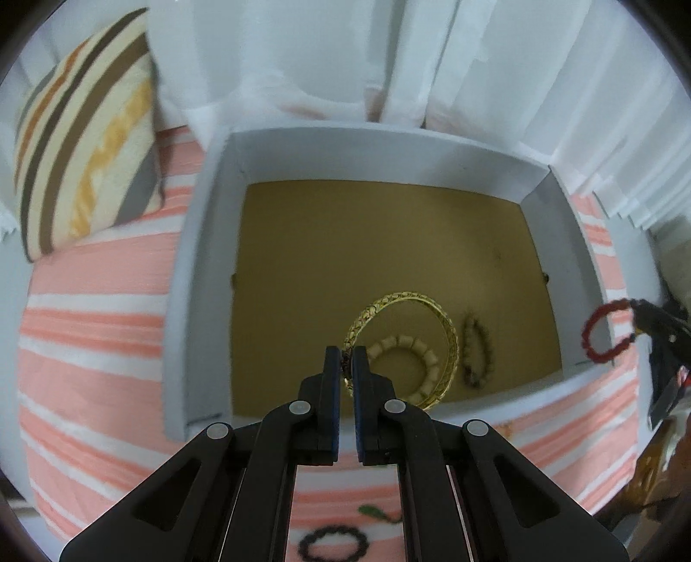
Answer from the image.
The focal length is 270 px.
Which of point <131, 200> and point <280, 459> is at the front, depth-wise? point <280, 459>
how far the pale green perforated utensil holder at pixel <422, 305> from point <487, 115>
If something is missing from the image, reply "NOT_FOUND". NOT_FOUND
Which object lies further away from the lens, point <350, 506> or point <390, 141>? point <390, 141>
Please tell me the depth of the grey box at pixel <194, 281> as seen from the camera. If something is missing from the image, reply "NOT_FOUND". 185 millimetres
